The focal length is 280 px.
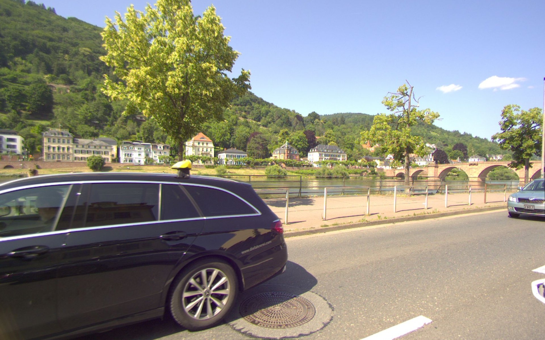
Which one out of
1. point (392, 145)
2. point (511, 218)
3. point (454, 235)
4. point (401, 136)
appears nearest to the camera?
point (454, 235)

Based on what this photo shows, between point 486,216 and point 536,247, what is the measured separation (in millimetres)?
4514

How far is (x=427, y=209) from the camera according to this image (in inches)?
411

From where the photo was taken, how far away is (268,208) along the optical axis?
330 cm

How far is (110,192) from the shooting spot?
7.91 ft

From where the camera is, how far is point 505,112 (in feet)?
68.2

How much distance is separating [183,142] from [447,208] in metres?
10.3

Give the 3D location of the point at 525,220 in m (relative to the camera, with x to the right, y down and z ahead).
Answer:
(8.00, 1.48, 8.93)

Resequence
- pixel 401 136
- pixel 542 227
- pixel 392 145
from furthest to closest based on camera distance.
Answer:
pixel 392 145 > pixel 401 136 > pixel 542 227

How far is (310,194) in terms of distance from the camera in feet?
45.9

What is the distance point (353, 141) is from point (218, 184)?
51.9ft

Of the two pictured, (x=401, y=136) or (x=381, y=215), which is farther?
(x=401, y=136)

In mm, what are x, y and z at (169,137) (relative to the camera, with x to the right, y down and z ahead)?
(-4342, -1378, 11514)

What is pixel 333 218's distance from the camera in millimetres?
8240

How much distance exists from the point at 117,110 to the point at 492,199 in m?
17.1

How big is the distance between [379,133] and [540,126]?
11.6 m

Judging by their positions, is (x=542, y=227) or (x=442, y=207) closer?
(x=542, y=227)

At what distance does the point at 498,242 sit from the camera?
6.11m

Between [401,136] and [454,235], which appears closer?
[454,235]

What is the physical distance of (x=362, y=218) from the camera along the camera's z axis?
8486mm

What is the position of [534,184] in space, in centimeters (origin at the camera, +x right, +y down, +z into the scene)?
(1059, 50, 1141)

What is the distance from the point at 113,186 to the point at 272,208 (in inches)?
66.4

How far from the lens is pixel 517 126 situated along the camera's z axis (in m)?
20.3
